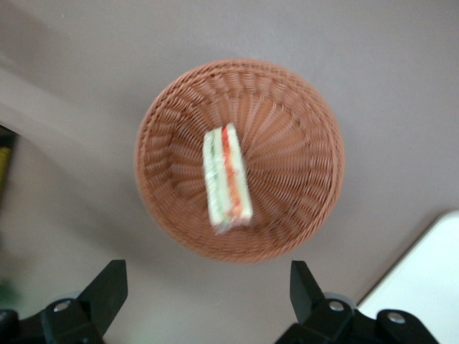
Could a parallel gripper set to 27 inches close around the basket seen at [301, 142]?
Yes.
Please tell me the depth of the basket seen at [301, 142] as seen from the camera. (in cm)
41 centimetres.
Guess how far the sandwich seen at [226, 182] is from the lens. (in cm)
35 centimetres.
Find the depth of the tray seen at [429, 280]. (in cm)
46 centimetres.
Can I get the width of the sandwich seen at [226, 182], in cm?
5 centimetres.
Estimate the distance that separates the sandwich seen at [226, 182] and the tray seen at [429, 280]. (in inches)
16 inches.
